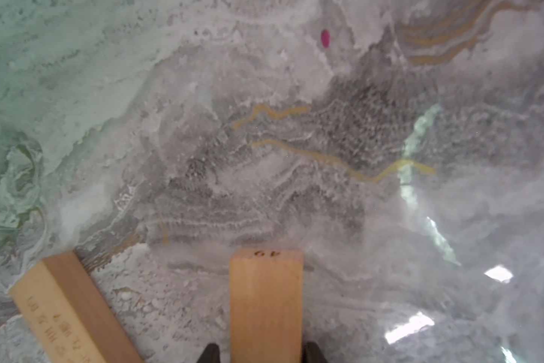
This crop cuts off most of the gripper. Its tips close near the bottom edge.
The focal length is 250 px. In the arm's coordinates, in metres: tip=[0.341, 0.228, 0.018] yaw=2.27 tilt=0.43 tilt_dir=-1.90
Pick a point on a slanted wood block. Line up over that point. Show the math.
Slanted wood block: at (265, 306)
Spot straight below the gripper: (260, 359)
Offset right in the image ≈ 0.004 m
Offset up in the image ≈ 0.023 m
Image right, in the arm's axes = (cos(yaw), sin(yaw)) = (cos(2.27), sin(2.27)) = (-0.644, 0.765)
Image up, in the arm's axes = (-sin(yaw), cos(yaw)) = (-0.765, -0.644)
Move = offset right × image right + offset up × image up = 0.004 × (-0.644, 0.765) + 0.023 × (-0.765, -0.644) = (-0.020, -0.012) m
Goal = tip + move = (0.341, 0.228) + (-0.020, -0.012) = (0.321, 0.216) m
Distance to move = √((-0.020)² + (-0.012)²) = 0.023 m
Lined up before the move (within 0.02 m)? 0.023 ≥ 0.02, so no
